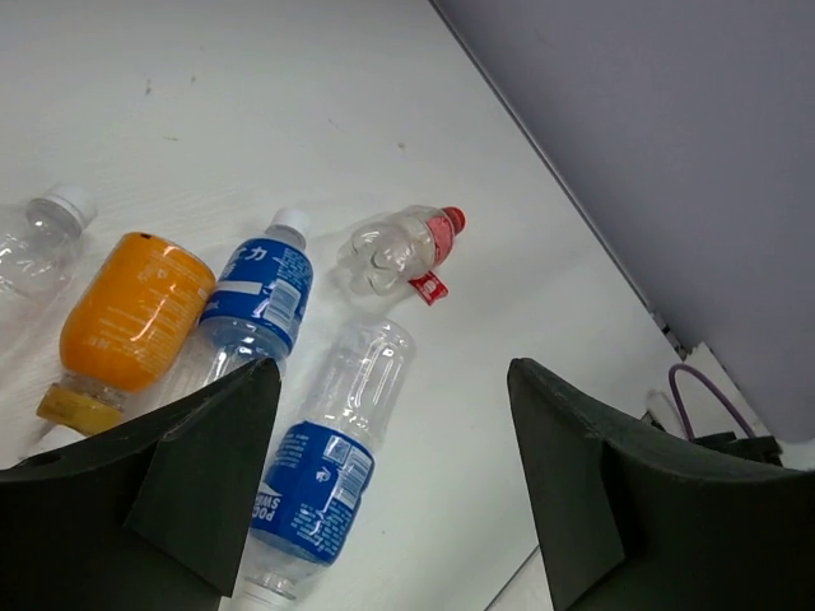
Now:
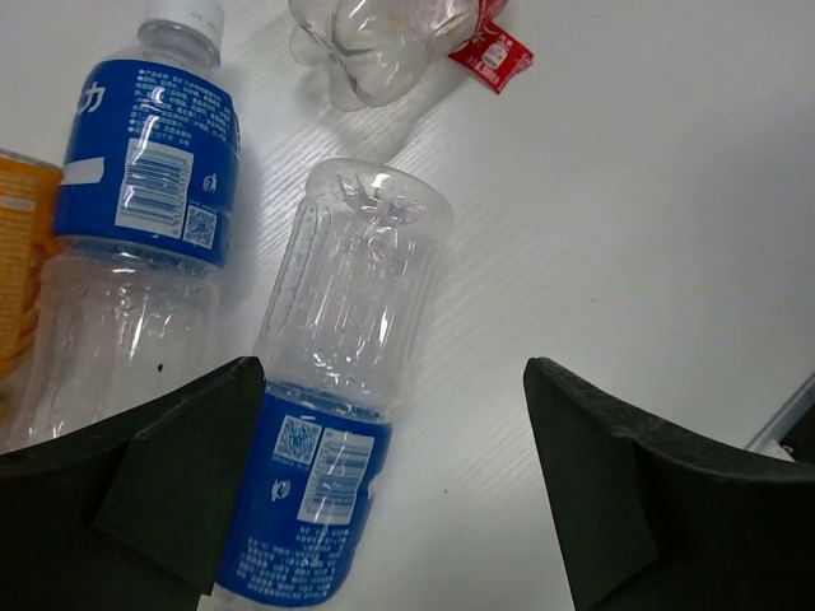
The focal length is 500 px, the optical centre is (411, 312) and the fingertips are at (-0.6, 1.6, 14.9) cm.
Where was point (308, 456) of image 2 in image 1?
[342, 459]
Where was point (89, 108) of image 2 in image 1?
[255, 258]
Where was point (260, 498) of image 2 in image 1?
[311, 479]
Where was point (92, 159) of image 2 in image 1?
[253, 282]
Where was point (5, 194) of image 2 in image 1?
[200, 287]
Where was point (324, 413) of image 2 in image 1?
[349, 438]
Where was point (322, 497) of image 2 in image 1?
[345, 485]
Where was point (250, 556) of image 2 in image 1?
[301, 514]
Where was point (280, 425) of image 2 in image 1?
[328, 439]
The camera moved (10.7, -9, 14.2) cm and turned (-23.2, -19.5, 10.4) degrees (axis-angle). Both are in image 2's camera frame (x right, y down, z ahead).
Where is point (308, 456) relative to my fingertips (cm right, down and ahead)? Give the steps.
In image 1: (342, 459)
Lens distortion: small
With the camera's turn undone = (342, 459) rotated by (23.2, 19.5, -10.4) degrees = (524, 246)
Disparity in x = 524 - 308 = 216 px
Pixels from centre = 524 - 411 = 113 px
Depth = (focal length * move right - pixels from centre * move ahead) / disparity = (500 * 10.7 - 113 * 14.2) / 216 = (5350 - 1604.6) / 216 = 3745.4 / 216 = 17.3 cm
Right of the camera = (x - centre x) * depth / focal length = (308 - 411) * 17.3 / 500 = -3.6 cm
Down from the camera = (y - centre y) * depth / focal length = (456 - 312) * 17.3 / 500 = 5.0 cm
From the fingertips = (right, down, depth) - fingertips = (-3.6, 5.0, 17.3) - (-0.6, 1.6, 14.9) = (-3.0, 3.4, 2.4) cm
Between the fingers? no
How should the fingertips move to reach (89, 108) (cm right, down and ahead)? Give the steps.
In image 1: (255, 258)
Lens distortion: small
With the camera's turn undone = (255, 258) rotated by (23.2, 19.5, -10.4) degrees = (396, 56)
Disparity in x = 396 - 89 = 307 px
Pixels from centre = 396 - 411 = -15 px
Depth = (focal length * move right - pixels from centre * move ahead) / disparity = (500 * 10.7 - (-15) * 14.2) / 307 = (5350 - (-213)) / 307 = 5563 / 307 = 18.1 cm
Right of the camera: about -11.8 cm
Down from the camera: about -7.5 cm
From the fingertips = (right, down, depth) - fingertips = (-11.8, -7.5, 18.1) - (-0.6, 1.6, 14.9) = (-11.2, -9.1, 3.2) cm
Between the fingers? no
